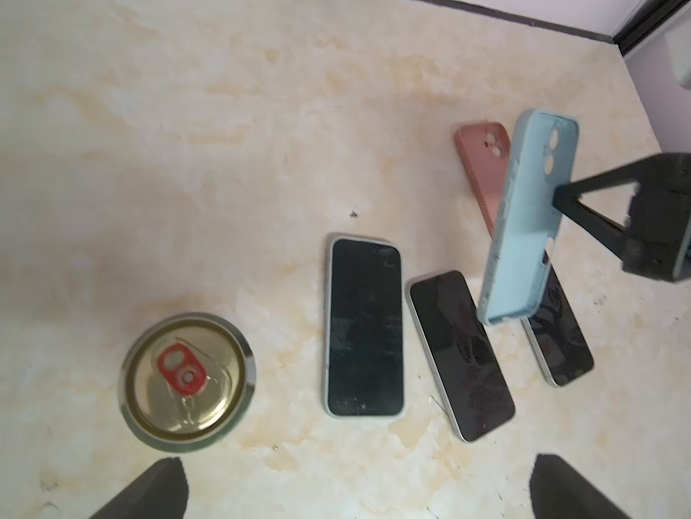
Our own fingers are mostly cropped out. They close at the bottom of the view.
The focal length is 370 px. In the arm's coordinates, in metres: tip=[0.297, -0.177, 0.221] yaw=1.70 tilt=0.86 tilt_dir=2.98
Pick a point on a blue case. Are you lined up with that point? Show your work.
Blue case: at (526, 228)
Going straight down, the gripper lands at: (262, 438)
Error right in the picture ≈ 0.172 m
Error up in the picture ≈ 0.140 m
Picture right, in the arm's axes = (cos(yaw), sin(yaw)) = (cos(1.70), sin(1.70)) = (-0.129, 0.992)
Picture up, in the arm's axes = (-sin(yaw), cos(yaw)) = (-0.992, -0.129)
Move = error right × picture right + error up × picture up = 0.172 × (-0.129, 0.992) + 0.140 × (-0.992, -0.129) = (-0.161, 0.153) m
New position = tip + move = (0.297, -0.177) + (-0.161, 0.153) = (0.136, -0.024) m
Distance to move = √((-0.161)² + 0.153²) = 0.222 m
Lined up (within 0.02 m)? 0.222 ≥ 0.02, so no
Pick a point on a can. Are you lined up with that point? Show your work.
Can: at (187, 381)
Going straight down, the gripper lands at: (262, 438)
Error right in the picture ≈ -0.051 m
Error up in the picture ≈ 0.030 m
Picture right, in the arm's axes = (cos(yaw), sin(yaw)) = (cos(1.70), sin(1.70)) = (-0.129, 0.992)
Picture up, in the arm's axes = (-sin(yaw), cos(yaw)) = (-0.992, -0.129)
Move = error right × picture right + error up × picture up = -0.051 × (-0.129, 0.992) + 0.030 × (-0.992, -0.129) = (-0.023, -0.054) m
New position = tip + move = (0.297, -0.177) + (-0.023, -0.054) = (0.274, -0.231) m
Distance to move = √((-0.023)² + (-0.054)²) = 0.059 m
Lined up (within 0.02 m)? 0.059 ≥ 0.02, so no
